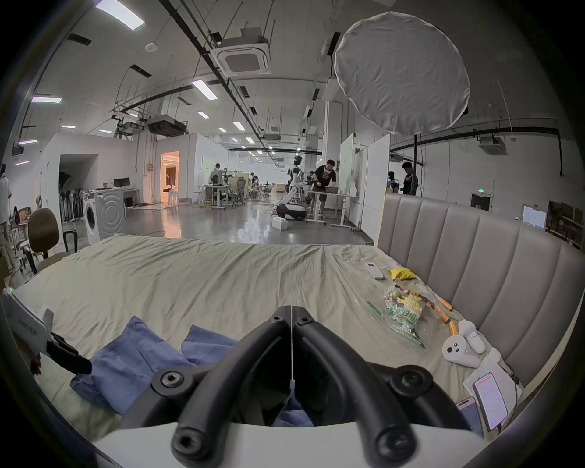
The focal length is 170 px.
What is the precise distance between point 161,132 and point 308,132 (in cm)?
621.6

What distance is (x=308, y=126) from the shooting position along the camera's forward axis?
6.47 m

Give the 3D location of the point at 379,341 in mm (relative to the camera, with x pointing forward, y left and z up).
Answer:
(341, -214, -265)

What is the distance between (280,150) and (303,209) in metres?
4.10

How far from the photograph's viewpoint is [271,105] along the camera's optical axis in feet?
19.86

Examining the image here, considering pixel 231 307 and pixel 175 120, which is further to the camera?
pixel 175 120

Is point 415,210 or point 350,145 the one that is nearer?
point 415,210

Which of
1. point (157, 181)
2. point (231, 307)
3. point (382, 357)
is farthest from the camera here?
point (157, 181)

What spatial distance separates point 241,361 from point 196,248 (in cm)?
91.8

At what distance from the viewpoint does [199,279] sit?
1.829 ft

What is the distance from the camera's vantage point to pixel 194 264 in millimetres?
660

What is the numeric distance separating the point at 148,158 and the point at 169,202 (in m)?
2.43

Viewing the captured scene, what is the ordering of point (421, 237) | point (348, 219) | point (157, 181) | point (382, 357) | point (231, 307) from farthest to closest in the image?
point (157, 181)
point (348, 219)
point (421, 237)
point (231, 307)
point (382, 357)

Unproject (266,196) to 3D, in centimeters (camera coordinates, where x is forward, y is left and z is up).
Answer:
(687.5, 105.9, 151.2)

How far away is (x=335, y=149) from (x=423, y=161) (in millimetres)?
4932

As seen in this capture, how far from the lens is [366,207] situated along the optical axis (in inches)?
121.96

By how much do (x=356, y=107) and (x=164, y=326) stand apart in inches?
57.37

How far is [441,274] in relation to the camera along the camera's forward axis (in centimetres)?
49.1

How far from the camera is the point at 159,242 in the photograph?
0.85 metres

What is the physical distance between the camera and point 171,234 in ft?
8.72

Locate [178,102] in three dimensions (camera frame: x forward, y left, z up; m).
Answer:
(4.473, 4.491, 5.157)

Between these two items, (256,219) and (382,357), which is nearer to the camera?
(382,357)

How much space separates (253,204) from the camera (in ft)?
20.35
